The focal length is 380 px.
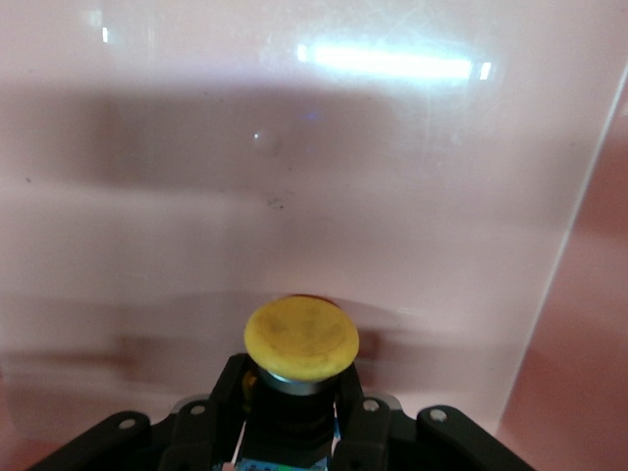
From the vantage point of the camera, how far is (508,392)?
15.6 cm

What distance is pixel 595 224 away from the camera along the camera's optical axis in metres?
0.122

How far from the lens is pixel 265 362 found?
0.126m

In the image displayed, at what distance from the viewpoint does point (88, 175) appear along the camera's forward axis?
0.431ft

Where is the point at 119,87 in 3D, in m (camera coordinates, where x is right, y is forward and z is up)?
(-0.063, 0.121, 0.048)

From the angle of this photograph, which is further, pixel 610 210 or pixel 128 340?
pixel 128 340

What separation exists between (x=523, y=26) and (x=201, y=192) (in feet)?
0.373

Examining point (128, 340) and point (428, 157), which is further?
point (128, 340)

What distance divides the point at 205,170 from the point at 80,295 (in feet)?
0.244

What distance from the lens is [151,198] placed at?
0.439ft

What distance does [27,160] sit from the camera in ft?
0.428

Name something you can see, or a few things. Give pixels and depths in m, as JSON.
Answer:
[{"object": "button", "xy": [299, 339], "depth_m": 0.132}]

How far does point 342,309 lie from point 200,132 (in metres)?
0.082

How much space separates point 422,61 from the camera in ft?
0.379

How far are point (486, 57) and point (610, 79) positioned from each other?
0.128 ft

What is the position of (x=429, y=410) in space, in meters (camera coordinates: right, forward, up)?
(0.034, 0.112, -0.052)

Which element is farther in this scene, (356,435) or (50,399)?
(50,399)

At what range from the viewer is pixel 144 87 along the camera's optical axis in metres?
0.121
